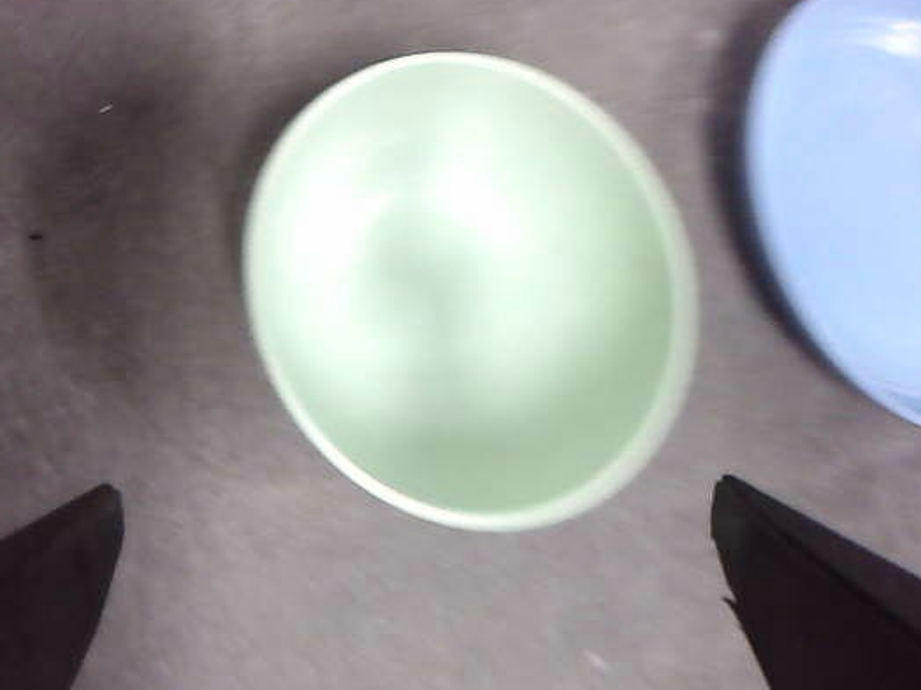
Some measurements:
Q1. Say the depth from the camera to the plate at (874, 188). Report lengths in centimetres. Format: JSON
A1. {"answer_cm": 34.8}

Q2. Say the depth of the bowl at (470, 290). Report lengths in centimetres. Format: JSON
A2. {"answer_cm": 28.9}

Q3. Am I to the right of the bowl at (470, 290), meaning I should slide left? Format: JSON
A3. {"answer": false}

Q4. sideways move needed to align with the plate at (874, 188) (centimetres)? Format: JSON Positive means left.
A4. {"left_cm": -19.6}

